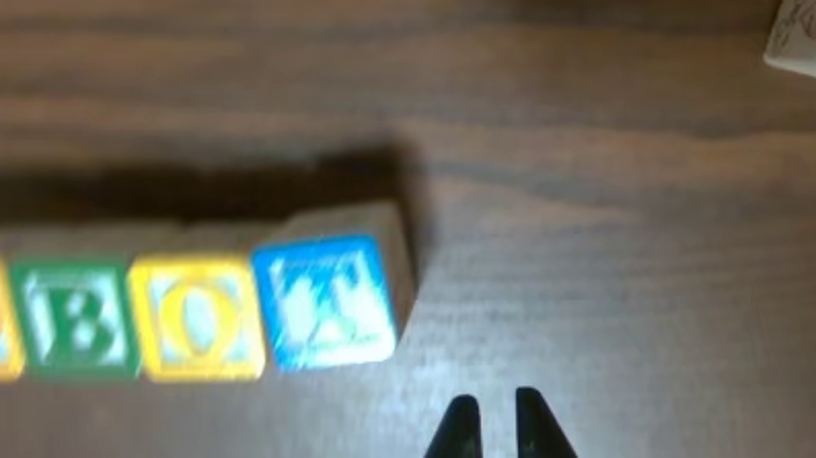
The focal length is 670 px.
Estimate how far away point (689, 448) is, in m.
0.191
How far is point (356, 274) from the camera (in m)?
0.151
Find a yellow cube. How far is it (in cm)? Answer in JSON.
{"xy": [190, 290], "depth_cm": 15.5}
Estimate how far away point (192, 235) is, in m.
0.177
